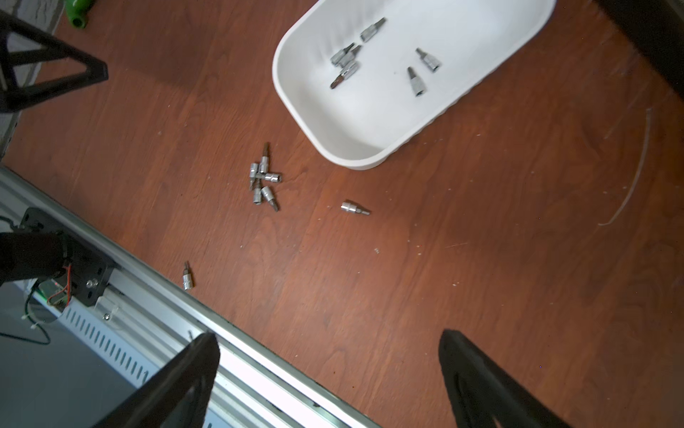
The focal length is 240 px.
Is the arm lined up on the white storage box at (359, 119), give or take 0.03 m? No.
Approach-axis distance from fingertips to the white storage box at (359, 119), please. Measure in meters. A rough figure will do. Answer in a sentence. Moving straight along its axis, the tool tip reaches the level of the white storage box at (359, 119) after 0.24 m.
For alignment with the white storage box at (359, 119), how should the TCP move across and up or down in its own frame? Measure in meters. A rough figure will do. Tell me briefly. You'd move 0.03 m to the right and 0.05 m up.
